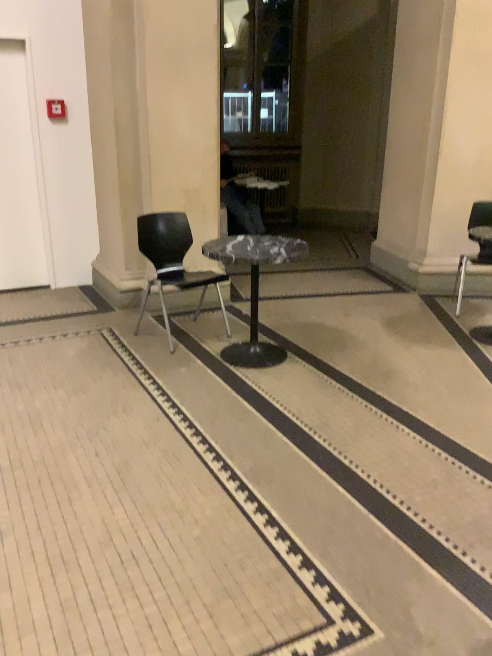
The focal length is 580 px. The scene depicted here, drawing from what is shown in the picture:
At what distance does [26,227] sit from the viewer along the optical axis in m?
4.93

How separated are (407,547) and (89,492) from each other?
1.23 metres

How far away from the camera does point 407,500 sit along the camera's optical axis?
7.57ft

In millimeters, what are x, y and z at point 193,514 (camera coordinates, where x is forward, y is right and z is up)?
(2207, -200, -707)

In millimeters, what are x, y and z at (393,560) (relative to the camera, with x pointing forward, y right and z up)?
(1988, 500, -792)

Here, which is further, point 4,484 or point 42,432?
point 42,432

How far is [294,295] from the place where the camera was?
480cm

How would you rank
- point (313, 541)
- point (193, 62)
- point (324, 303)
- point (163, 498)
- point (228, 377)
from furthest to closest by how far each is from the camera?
point (324, 303) > point (193, 62) > point (228, 377) > point (163, 498) > point (313, 541)

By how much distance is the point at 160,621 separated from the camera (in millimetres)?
1742

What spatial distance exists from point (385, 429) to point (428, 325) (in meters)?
1.64

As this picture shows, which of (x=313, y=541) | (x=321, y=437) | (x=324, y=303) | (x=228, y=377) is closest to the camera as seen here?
(x=313, y=541)

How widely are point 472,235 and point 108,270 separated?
113 inches

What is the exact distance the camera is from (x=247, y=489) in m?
2.35

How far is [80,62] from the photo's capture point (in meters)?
4.70

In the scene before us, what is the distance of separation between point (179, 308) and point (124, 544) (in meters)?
2.68

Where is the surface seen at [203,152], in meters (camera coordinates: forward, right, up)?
(4.42, -0.32, 1.33)

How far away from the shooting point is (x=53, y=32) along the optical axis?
15.0 feet

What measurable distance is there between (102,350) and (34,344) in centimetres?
49

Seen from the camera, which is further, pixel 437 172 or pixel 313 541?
pixel 437 172

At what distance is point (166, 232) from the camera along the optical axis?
405 cm

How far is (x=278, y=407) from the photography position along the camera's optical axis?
3045 mm

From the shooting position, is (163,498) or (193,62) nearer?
(163,498)

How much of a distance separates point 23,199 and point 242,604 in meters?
4.08
